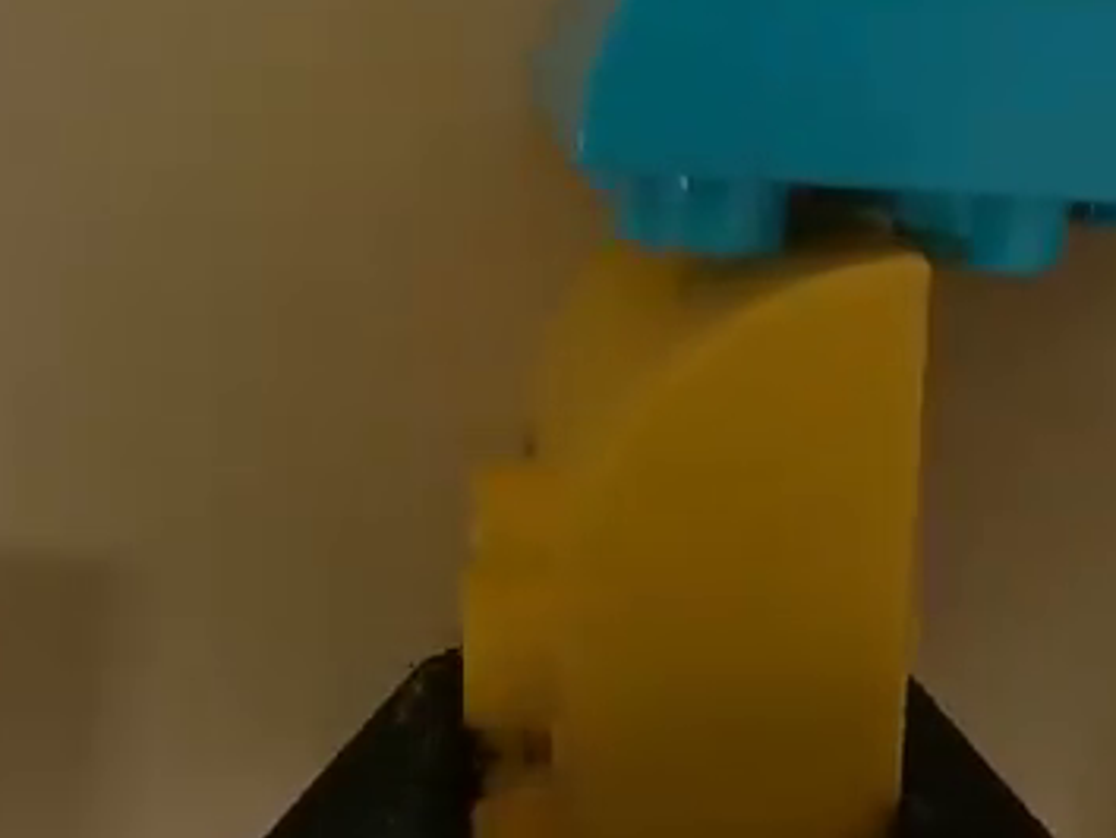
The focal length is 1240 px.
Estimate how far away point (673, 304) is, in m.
0.074
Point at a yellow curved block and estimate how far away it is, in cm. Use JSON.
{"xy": [688, 578], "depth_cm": 7.0}
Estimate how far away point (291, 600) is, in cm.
9.8
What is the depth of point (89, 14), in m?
0.087
